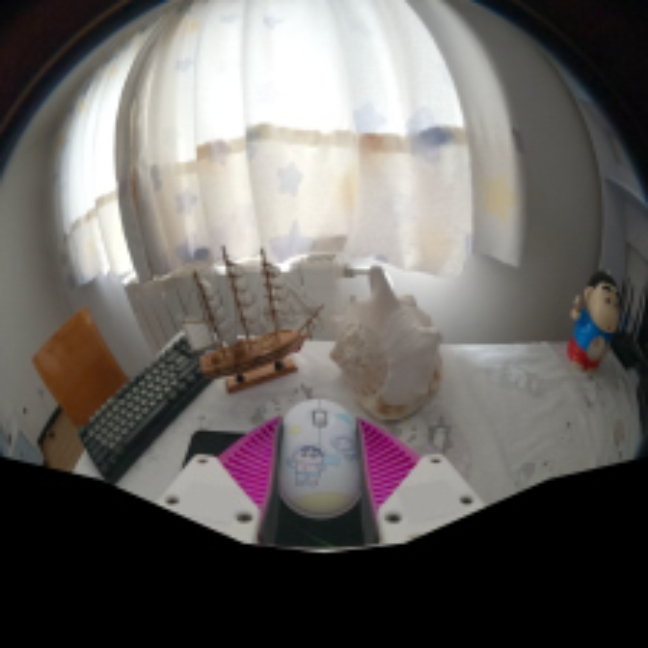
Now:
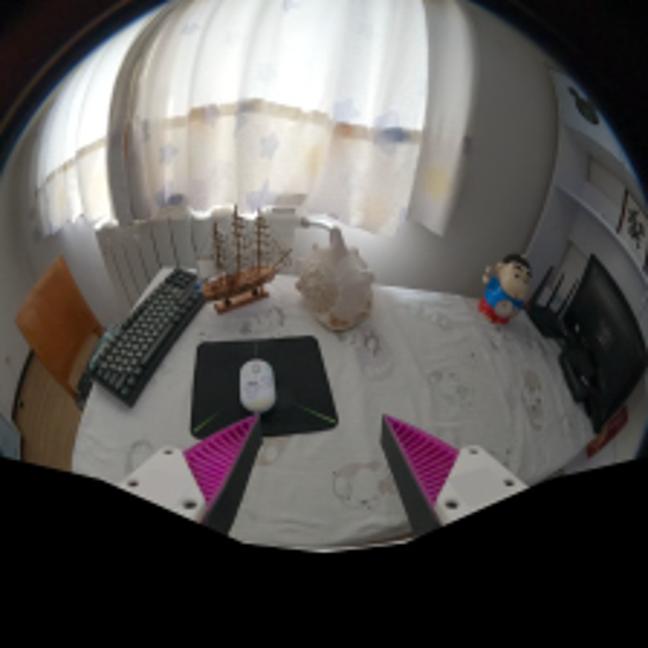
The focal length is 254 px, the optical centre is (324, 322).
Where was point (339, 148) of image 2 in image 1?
[372, 167]
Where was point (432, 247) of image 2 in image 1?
[507, 284]
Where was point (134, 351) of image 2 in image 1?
[121, 426]
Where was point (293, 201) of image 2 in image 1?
[332, 245]
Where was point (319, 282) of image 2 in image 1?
[359, 351]
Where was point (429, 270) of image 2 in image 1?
[506, 315]
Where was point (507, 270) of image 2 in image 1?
[597, 295]
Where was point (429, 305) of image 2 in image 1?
[514, 363]
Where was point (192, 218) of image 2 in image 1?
[215, 273]
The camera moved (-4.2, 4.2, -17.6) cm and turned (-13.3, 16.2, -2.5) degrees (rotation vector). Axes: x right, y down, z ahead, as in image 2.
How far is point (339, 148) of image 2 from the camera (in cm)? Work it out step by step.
Match in image 1: (372, 167)
Lens distortion: too large to triangulate
Depth by eye: about 55.3 cm
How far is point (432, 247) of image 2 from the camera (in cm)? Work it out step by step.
Match in image 1: (507, 284)
Lens distortion: too large to triangulate
Depth by eye: about 86.8 cm
